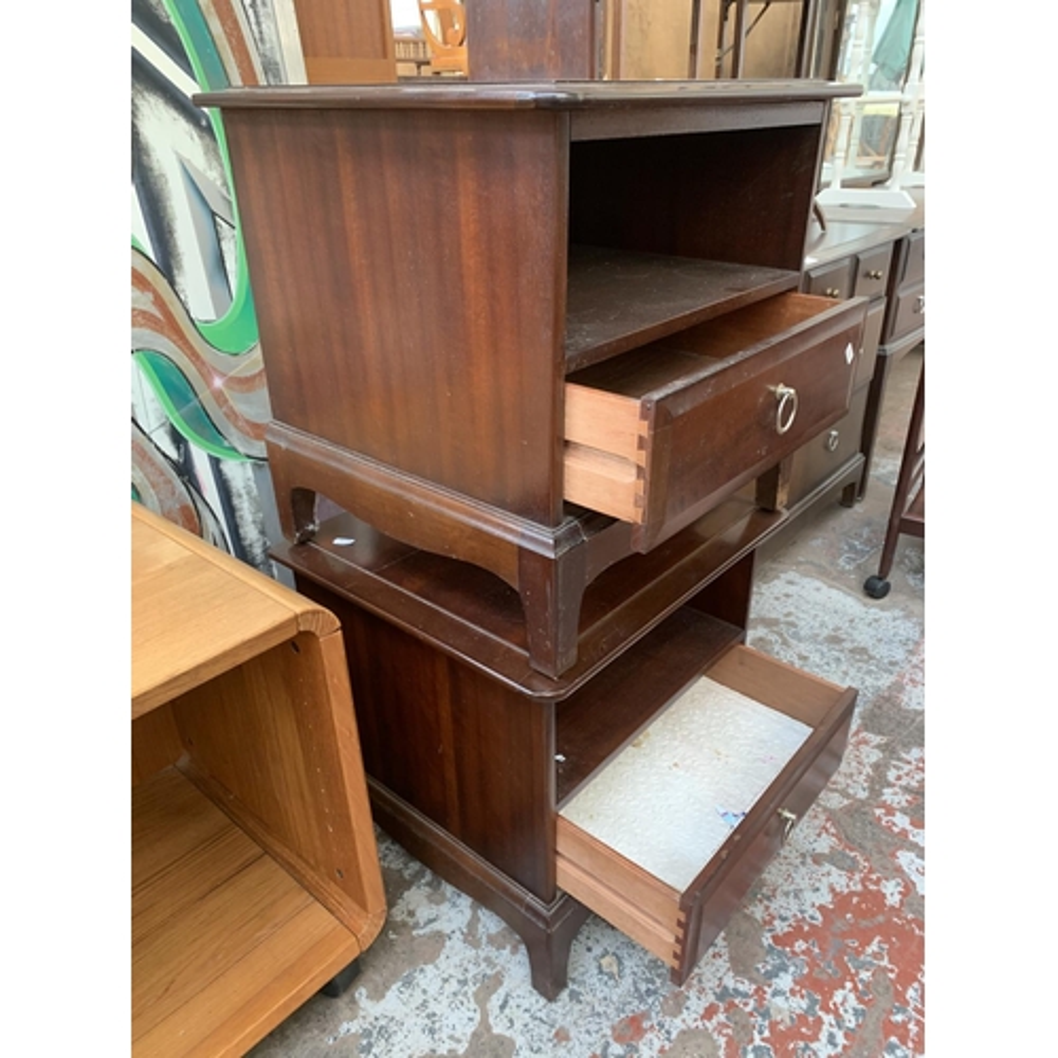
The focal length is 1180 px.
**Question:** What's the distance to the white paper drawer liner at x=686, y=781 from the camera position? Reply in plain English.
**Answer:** Along the camera's viewing axis, the white paper drawer liner at x=686, y=781 is 6.1 feet out.

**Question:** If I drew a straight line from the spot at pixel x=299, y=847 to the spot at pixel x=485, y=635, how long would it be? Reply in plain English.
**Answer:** The estimated distance from the spot at pixel x=485, y=635 to the spot at pixel x=299, y=847 is 1.8 feet.

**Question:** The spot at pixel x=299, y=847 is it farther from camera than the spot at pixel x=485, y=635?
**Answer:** yes

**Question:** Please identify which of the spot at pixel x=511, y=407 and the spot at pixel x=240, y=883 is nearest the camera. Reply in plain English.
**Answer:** Comparing the spot at pixel x=511, y=407 and the spot at pixel x=240, y=883, the smaller distance from the camera belongs to the spot at pixel x=511, y=407.

